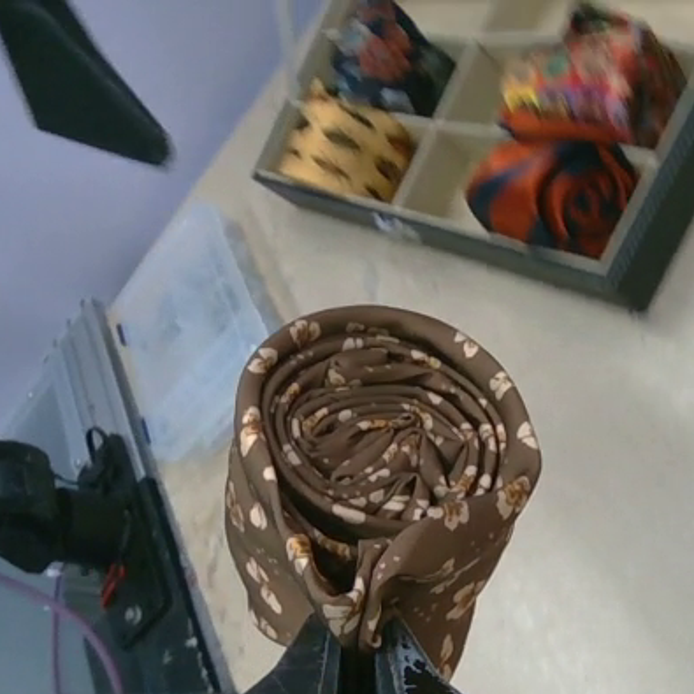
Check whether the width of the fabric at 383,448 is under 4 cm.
No.
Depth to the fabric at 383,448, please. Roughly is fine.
It's roughly 0.15 m from the lens.
